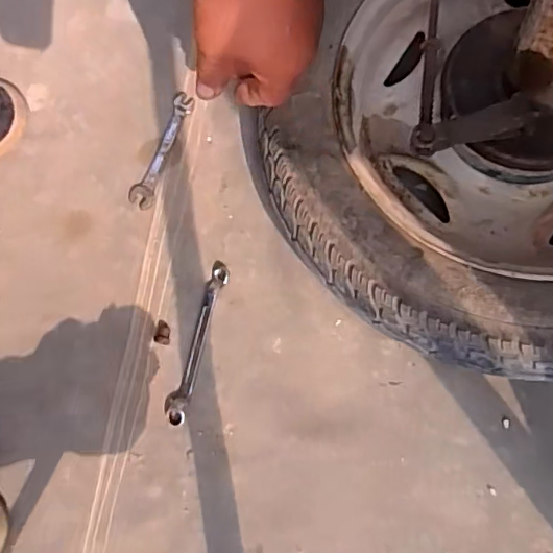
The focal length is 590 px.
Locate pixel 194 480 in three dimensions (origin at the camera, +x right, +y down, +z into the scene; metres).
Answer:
(-0.069, 0.173, 0.499)

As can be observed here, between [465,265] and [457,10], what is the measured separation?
269 millimetres

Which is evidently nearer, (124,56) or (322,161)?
(322,161)

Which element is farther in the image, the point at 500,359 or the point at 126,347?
the point at 126,347

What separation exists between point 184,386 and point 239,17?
0.31 metres

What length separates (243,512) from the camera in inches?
19.24

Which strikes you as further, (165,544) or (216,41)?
(165,544)

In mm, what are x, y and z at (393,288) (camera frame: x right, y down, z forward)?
(87, 9, 438)

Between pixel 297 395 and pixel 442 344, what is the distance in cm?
14.0

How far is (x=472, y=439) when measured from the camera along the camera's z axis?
1.617 ft

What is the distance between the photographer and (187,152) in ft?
1.85

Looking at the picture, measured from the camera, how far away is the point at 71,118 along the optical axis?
0.56 metres

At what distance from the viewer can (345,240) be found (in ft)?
1.48

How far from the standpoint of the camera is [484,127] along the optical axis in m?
0.44

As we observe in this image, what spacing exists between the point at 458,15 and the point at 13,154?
1.449 feet

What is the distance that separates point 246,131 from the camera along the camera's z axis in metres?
0.53

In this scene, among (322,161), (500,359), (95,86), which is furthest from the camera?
(95,86)

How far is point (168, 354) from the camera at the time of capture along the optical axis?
518mm

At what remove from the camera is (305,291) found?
526 millimetres

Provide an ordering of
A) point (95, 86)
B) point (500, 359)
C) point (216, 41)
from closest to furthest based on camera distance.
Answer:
point (216, 41) < point (500, 359) < point (95, 86)

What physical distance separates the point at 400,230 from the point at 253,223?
148 millimetres

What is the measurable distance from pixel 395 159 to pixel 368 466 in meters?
0.27

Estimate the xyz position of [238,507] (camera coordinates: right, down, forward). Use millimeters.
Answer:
(-32, 192, 490)
